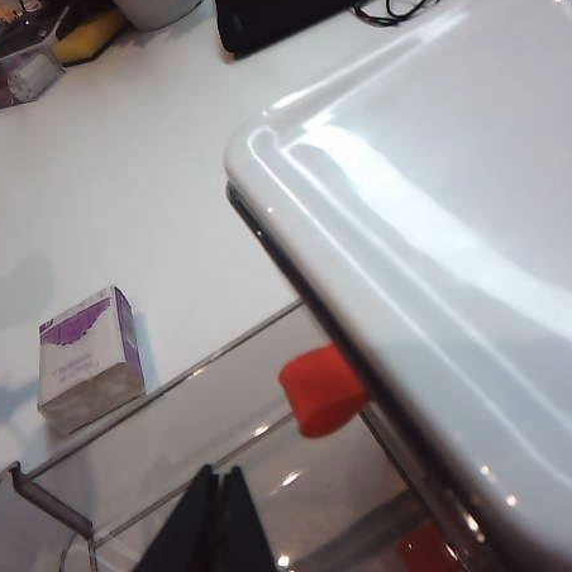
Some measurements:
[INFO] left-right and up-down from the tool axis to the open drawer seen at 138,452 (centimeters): left by 7 and down by 16
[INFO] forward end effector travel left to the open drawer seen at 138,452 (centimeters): 14
